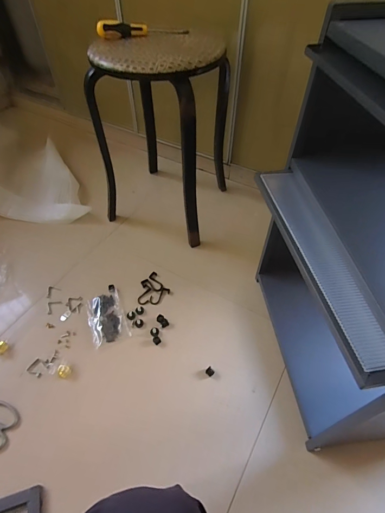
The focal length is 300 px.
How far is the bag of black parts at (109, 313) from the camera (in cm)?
74.0
